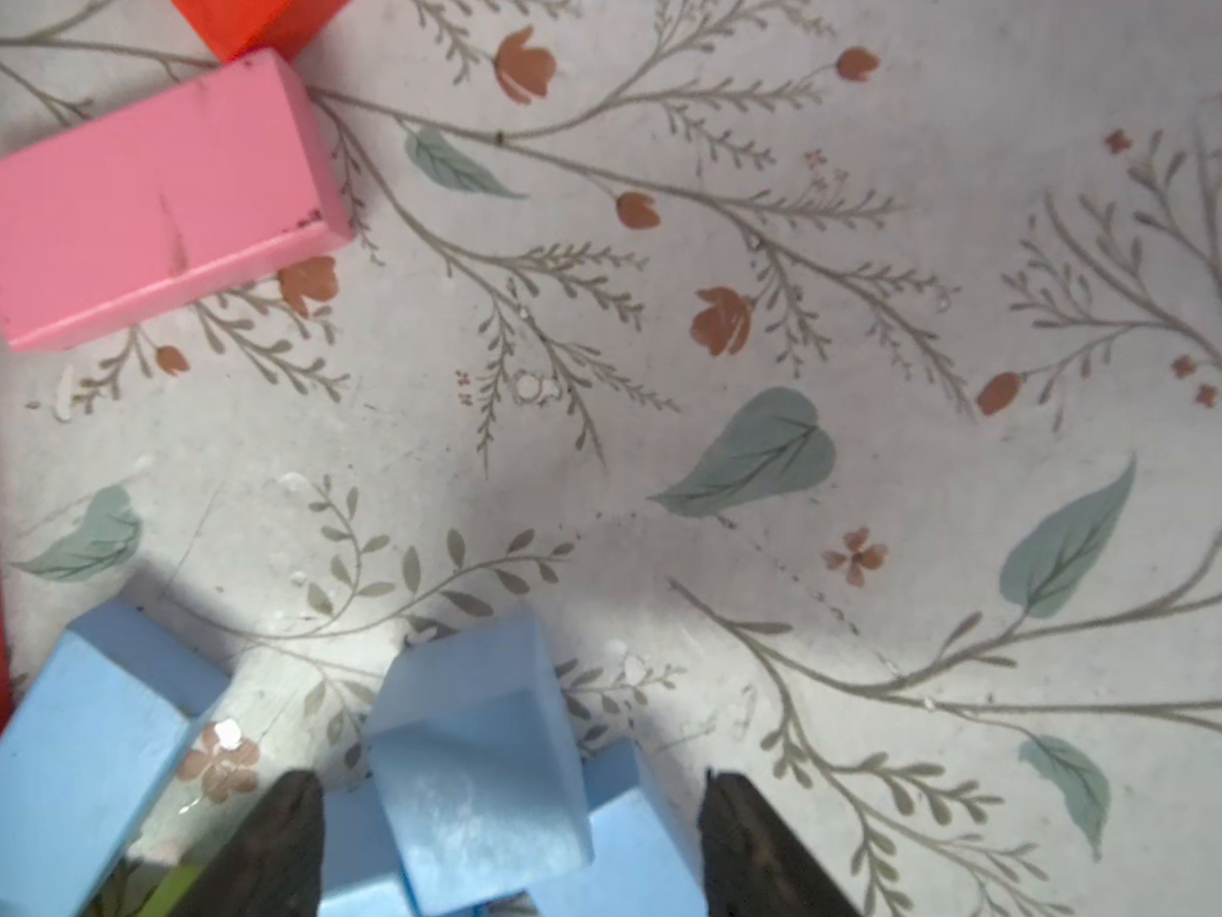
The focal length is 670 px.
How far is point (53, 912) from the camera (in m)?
0.128
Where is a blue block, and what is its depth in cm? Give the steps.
Location: (118, 701)
Edges: (0, 737), (137, 826)
Span in pixels = sqrt((137 - 0)^2 + (826 - 737)^2) = 163 px
Real span ≈ 3.0 cm
Distance = focal length * real span / span in pixels = 670 * 3.0 / 163 = 12.3 cm
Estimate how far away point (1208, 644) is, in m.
0.128
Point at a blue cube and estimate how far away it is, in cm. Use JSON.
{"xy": [623, 912], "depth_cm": 12.3}
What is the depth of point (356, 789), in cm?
13.6
